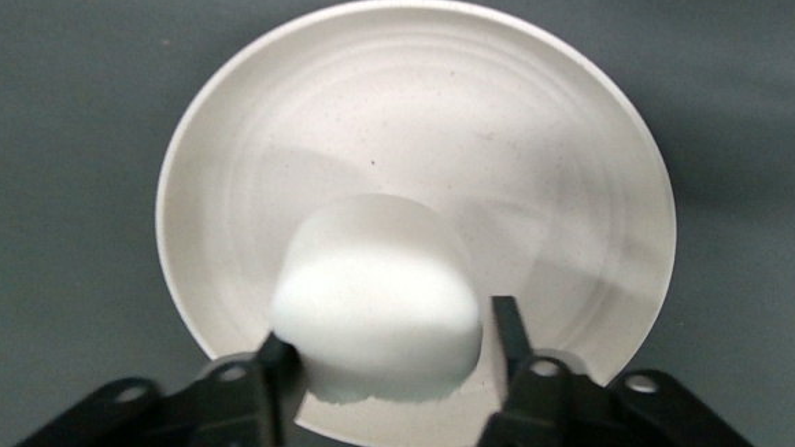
Please report the left/right offset of the round cream plate at [543, 155] from the gripper. (Unit: centimeters) right by 5.3
To point directly at the round cream plate at [543, 155], which way does the arm need to shift in the wrist camera view, upward or downward? up
side-to-side offset of the off-white bun at [380, 299] from fingertips
(Unit: centimeters) left by 0.4
Along the approach vector, what's the offset from the TCP to the round cream plate at [543, 155] (centimeters)? 5.5
State the up/down offset of the off-white bun at [380, 299] from the gripper's pointing line in the gripper frame. (Unit: centimeters) up by 2.7
